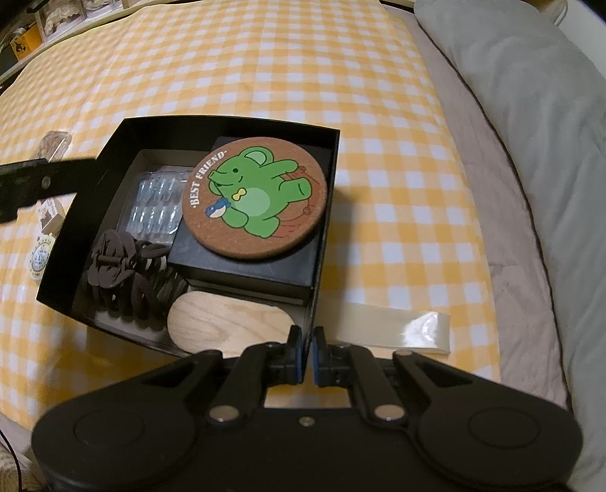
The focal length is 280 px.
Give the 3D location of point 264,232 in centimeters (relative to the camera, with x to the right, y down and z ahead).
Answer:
(-2.6, -1.8, 16.5)

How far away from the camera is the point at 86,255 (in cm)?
18.3

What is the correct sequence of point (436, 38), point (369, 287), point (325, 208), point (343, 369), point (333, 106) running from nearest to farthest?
point (343, 369) → point (325, 208) → point (369, 287) → point (333, 106) → point (436, 38)

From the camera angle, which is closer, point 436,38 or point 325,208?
point 325,208

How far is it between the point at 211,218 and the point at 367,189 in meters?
0.146

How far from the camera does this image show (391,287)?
0.724ft

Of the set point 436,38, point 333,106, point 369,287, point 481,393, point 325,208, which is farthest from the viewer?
point 436,38

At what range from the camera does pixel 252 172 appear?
181 millimetres

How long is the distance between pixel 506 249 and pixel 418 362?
0.248 meters

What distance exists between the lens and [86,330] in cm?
18.4

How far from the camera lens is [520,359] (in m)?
0.208

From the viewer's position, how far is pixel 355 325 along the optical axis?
0.674 feet

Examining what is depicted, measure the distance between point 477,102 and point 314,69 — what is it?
25.4 centimetres

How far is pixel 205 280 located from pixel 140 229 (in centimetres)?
9.2

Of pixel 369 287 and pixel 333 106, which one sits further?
pixel 333 106

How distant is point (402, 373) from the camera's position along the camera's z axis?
0.077m

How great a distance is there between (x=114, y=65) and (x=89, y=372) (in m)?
0.453

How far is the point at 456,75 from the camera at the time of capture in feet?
1.107

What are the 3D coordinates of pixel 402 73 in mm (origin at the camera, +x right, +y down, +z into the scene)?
(133, -268, 317)

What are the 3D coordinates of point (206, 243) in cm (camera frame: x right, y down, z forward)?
(-6.1, -1.1, 16.2)

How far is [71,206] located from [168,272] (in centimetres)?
9.9

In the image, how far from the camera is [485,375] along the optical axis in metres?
0.198

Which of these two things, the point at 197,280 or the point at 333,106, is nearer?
the point at 197,280
